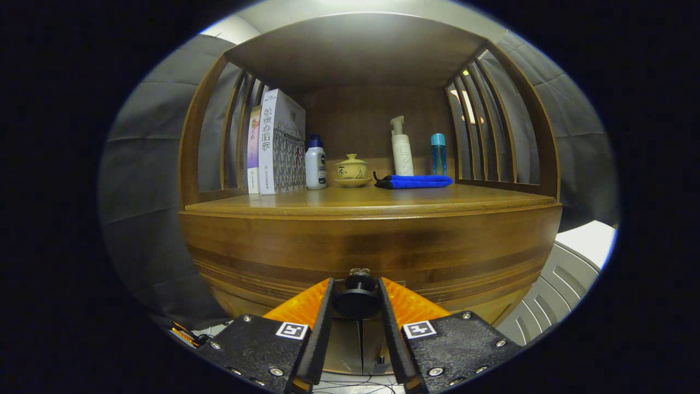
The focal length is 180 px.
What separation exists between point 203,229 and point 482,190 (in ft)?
1.308

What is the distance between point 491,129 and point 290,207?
36.2cm

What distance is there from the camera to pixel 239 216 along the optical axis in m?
0.146

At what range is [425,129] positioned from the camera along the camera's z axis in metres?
0.422

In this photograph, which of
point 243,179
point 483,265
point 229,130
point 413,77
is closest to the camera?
point 483,265

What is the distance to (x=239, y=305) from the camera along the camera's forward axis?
0.153 m

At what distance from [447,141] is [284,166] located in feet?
1.383

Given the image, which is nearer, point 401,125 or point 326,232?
point 326,232

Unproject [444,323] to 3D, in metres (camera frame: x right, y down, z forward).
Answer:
(0.042, 0.064, 0.057)

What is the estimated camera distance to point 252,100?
285 mm

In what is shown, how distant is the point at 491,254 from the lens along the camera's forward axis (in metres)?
0.127

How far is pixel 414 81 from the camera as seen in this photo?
14.53 inches

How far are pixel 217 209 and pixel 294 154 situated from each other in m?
0.229

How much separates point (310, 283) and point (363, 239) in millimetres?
70

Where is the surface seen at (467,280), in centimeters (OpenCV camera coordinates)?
(10.8, 8.5, 13.2)

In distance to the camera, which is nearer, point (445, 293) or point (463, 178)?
point (445, 293)

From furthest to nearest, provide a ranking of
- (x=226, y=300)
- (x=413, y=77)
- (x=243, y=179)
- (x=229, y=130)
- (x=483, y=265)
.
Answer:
(x=413, y=77) → (x=243, y=179) → (x=229, y=130) → (x=226, y=300) → (x=483, y=265)

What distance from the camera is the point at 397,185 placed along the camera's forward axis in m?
0.286

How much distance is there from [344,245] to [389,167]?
353 mm

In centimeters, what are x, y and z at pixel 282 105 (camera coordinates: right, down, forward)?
(-14.0, -21.7, 27.2)

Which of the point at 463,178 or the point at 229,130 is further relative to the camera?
the point at 463,178

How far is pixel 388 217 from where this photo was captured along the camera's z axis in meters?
0.133

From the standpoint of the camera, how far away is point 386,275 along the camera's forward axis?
138 mm
